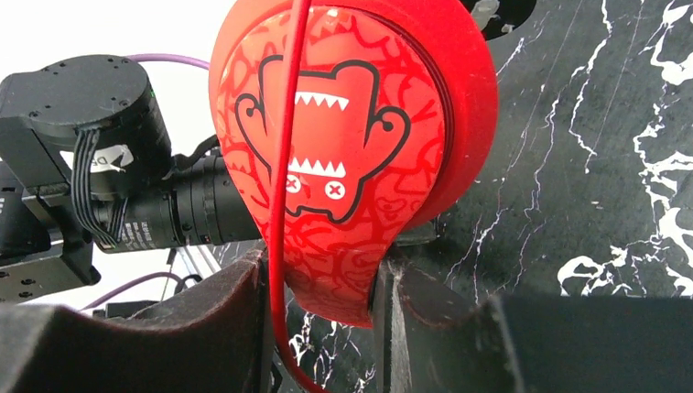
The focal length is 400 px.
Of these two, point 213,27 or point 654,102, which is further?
point 213,27

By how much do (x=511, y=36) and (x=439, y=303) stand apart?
238mm

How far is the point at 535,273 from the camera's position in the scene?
0.222 m

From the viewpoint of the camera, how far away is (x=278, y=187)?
0.318 feet

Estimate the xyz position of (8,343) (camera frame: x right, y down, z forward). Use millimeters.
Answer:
(-27, 12, 32)

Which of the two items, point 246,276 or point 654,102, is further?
point 654,102

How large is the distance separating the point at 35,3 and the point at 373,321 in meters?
0.613

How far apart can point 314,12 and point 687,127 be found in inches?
7.50

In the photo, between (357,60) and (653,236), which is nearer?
(357,60)

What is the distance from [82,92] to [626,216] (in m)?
0.267

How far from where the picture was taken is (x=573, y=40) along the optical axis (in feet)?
0.746

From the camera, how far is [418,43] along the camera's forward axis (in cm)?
8.4

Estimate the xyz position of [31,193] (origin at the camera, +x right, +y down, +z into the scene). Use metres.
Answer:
(-0.162, -0.001, 0.202)

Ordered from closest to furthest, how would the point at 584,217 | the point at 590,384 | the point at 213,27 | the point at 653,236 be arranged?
the point at 590,384 → the point at 653,236 → the point at 584,217 → the point at 213,27

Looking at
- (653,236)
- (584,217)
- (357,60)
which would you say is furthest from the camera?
(584,217)

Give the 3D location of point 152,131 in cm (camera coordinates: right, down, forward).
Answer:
(-10.0, -3.3, 20.3)

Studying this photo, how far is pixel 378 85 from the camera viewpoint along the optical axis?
8.6 cm

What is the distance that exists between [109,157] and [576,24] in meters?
0.265

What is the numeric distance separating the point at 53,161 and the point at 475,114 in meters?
0.201

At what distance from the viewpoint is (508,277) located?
23.4 centimetres

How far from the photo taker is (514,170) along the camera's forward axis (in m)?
0.242

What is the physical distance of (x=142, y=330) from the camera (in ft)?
0.143

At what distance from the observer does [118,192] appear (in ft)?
0.718
